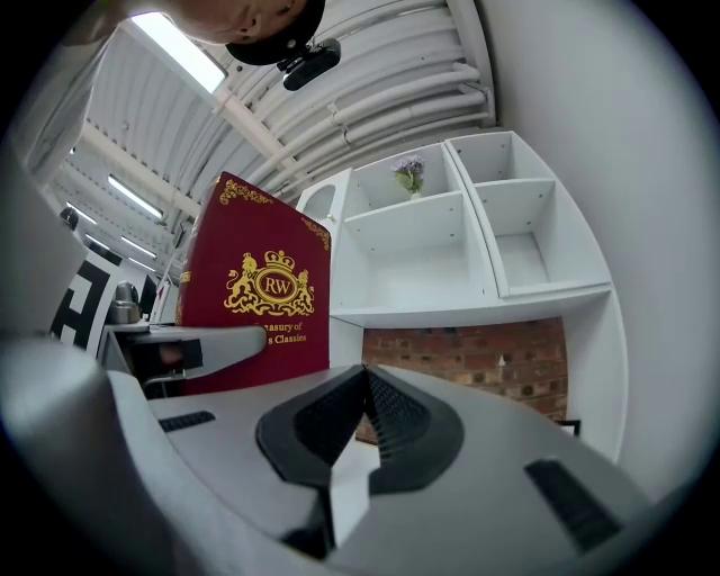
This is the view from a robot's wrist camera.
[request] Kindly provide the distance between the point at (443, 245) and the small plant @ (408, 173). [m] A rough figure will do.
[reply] ~0.30 meters
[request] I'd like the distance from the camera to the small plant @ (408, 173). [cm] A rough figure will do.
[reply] 55 centimeters.
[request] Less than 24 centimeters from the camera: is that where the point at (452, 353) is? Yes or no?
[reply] No.
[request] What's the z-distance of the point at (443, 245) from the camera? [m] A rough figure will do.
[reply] About 0.62 meters.
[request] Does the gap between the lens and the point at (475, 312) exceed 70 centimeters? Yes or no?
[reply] No.
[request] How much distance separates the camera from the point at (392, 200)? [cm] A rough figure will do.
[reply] 79 centimeters, roughly.
